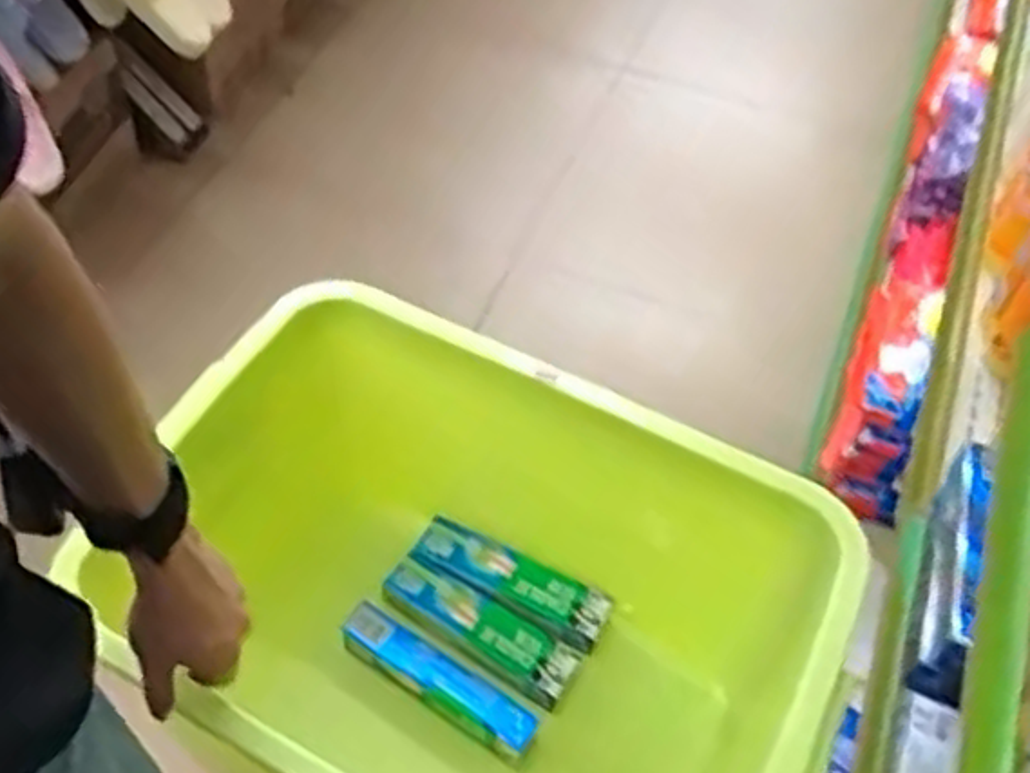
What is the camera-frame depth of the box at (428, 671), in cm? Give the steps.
Edges: (348, 617), (531, 745)
Physical size across the view ≈ 19.4 cm
Apparent size = sqrt((531 - 348)^2 + (745 - 617)^2) = 223 px
Focal length ≈ 1110 px
Distance from the camera = focal length * physical size / apparent size = 1110 * 19.4 / 223 = 96.6 cm
